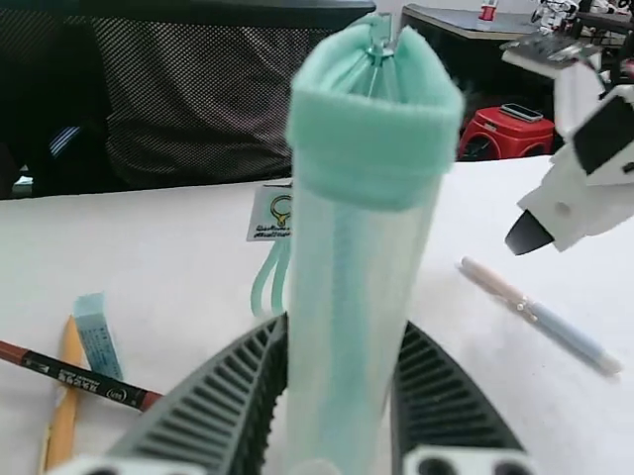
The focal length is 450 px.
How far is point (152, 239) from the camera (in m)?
0.406
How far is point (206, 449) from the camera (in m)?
0.082
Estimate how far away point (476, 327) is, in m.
0.315
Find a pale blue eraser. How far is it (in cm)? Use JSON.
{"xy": [89, 314], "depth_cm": 24.6}
